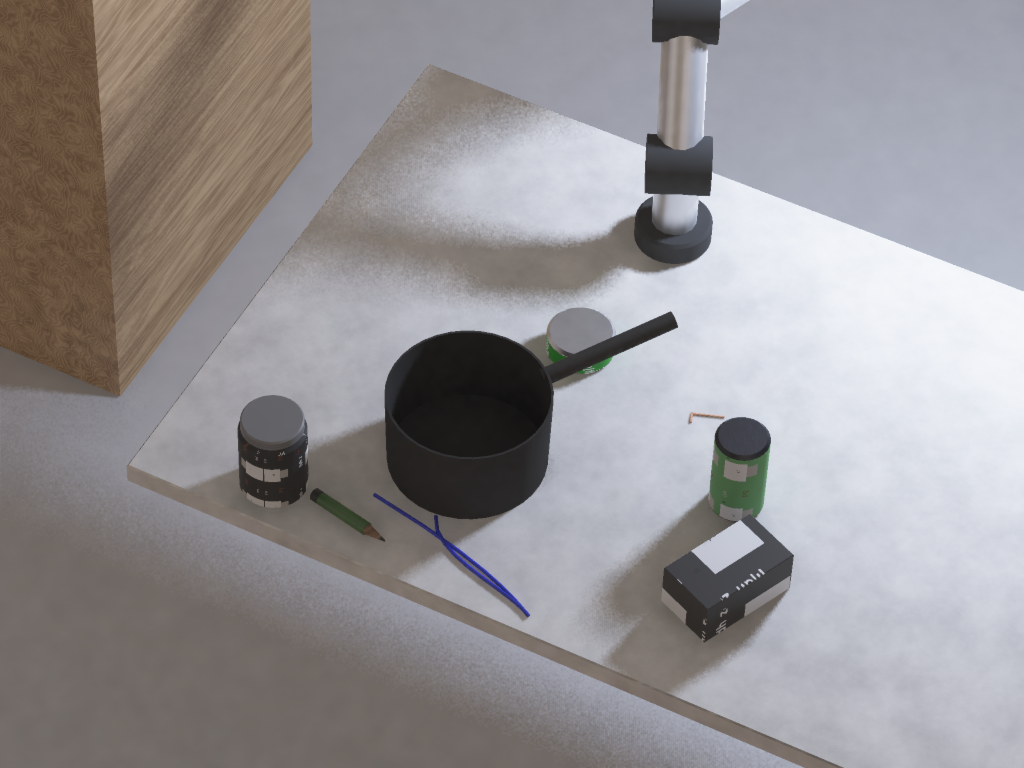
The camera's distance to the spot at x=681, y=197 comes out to 5.10 m.
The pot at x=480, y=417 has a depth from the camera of 4.98 m.
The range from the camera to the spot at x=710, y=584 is 4.75 m.
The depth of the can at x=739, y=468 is 4.81 m.
